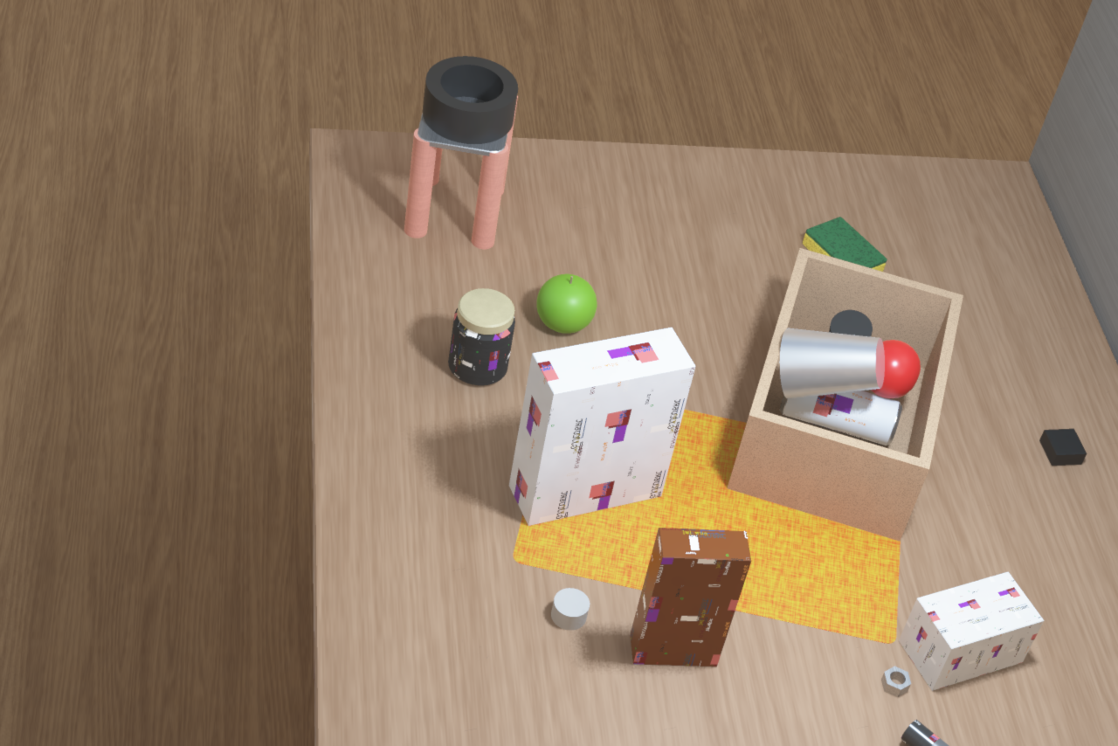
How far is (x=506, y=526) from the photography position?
200.9 cm

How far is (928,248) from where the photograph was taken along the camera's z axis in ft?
8.029

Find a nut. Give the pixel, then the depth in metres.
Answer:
[898,676], 1.929 metres

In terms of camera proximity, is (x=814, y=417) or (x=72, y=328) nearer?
(x=814, y=417)

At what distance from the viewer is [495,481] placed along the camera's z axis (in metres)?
2.053

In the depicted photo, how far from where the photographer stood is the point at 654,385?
1923 millimetres

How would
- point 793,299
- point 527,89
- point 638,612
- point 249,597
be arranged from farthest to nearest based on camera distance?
point 527,89, point 249,597, point 793,299, point 638,612

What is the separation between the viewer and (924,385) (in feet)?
7.240

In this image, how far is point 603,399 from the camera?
1907 mm

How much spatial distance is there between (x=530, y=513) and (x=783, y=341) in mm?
349

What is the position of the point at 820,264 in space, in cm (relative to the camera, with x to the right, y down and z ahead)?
(31.1, -12.9, 221.3)

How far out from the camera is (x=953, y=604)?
75.59 inches

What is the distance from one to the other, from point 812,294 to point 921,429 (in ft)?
0.814

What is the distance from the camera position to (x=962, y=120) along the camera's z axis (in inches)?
149.77

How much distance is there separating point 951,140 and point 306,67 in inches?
51.01

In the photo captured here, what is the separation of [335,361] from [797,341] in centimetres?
53.0

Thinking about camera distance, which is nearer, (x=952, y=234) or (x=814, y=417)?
(x=814, y=417)

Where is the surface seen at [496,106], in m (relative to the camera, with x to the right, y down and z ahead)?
(-0.074, -0.316, 2.205)
